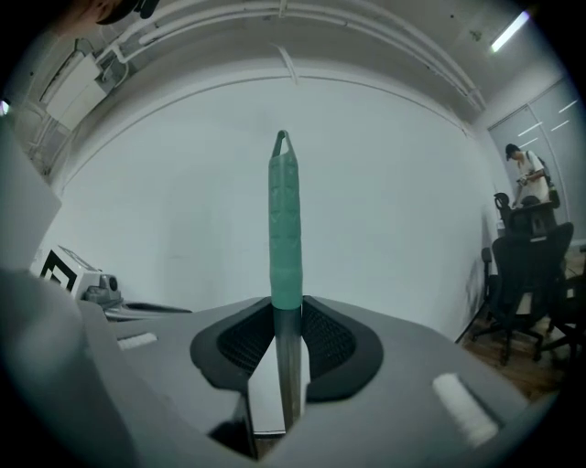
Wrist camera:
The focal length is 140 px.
Input: Distance from camera: which is greater, the point near (285, 220) or the spot at pixel (191, 131)? Use a full sentence.
Output: Seen from the camera, of the point near (285, 220) and the spot at pixel (191, 131) the further one is the spot at pixel (191, 131).
Input: So is the spot at pixel (385, 286) further from the camera than 70 cm, would you say?
Output: no
Input: Depth estimate for the spot at pixel (409, 148), please. Use a full sentence.
Output: The range from the camera to the spot at pixel (409, 148) is 60 cm.
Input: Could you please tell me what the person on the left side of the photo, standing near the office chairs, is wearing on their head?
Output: The person near the office chairs is actually on the right side of the photo, and they appear to be wearing a dark cap.
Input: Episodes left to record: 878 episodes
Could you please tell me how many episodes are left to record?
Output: 878 episodes
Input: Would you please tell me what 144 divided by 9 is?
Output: 144 divided by 9 is 16.
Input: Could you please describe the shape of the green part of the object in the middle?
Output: It is long and roughly cylindrical, narrowing to a loop at the top.
Input: Could you estimate how far the spot at pixel (369, 143) is from the camera? Use a full sentence.
Output: The spot at pixel (369, 143) sits 56 cm from the camera.
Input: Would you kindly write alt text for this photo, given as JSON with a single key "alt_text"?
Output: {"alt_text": "Fisheye view from a gripper holding an upright object with a green handle in front of a pale wall, with office chairs and a person in the background."}
